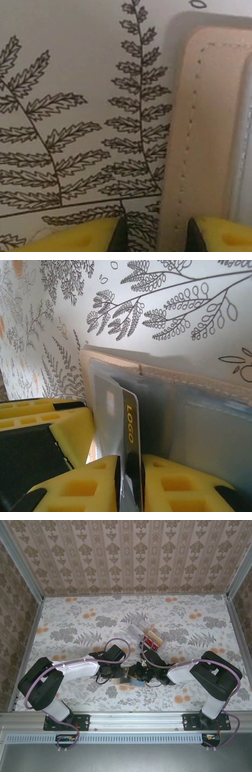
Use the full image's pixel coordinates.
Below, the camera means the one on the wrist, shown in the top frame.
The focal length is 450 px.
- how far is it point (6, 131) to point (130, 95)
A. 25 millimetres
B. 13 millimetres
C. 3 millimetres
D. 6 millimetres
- A. 25 millimetres
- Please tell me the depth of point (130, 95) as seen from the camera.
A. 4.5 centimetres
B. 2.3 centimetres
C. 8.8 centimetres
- C. 8.8 centimetres
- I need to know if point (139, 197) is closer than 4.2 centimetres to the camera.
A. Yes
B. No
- B. No
